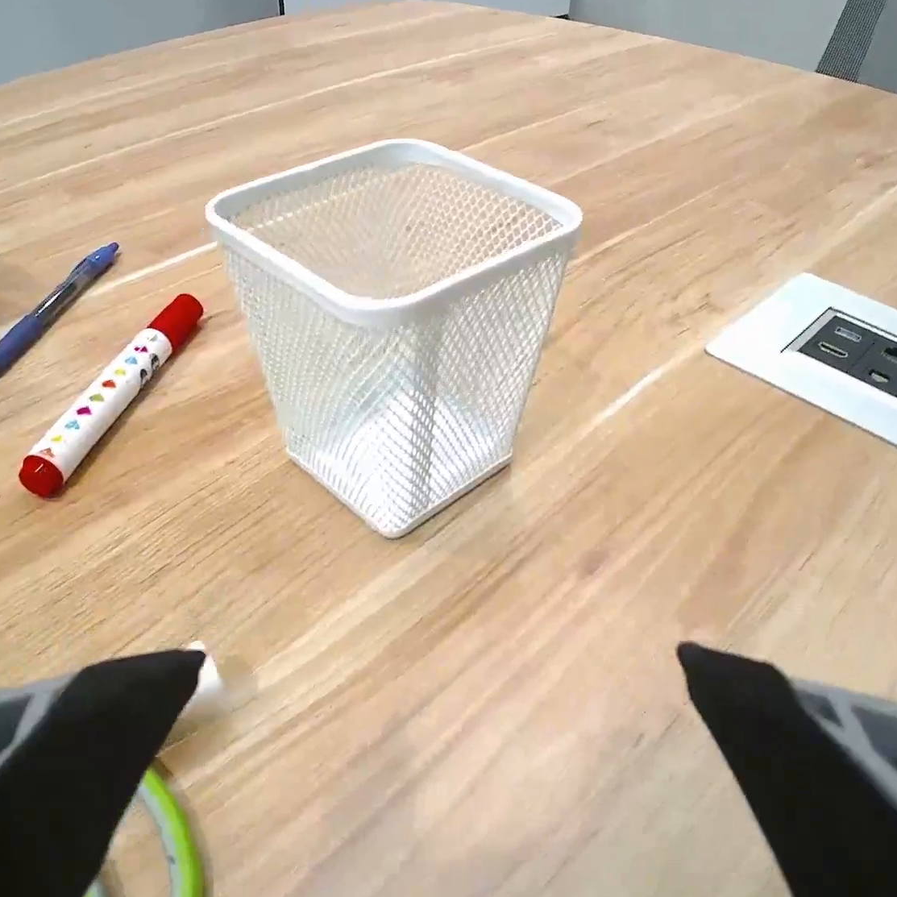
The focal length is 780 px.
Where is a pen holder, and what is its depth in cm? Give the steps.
Pixel: (395, 270)
Opposite edges: (369, 146), (484, 477)
Apparent size = √((484 − 369)² + (477 − 146)²) = 350 px
Actual size ≈ 13.2 cm
Distance = focal length × actual size ÷ apparent size = 780 × 13.2 ÷ 350 = 29.4 cm
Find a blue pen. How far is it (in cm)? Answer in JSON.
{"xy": [101, 259], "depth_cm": 44.2}
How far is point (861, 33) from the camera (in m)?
0.944
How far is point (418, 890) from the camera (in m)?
0.199
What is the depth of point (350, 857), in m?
0.206
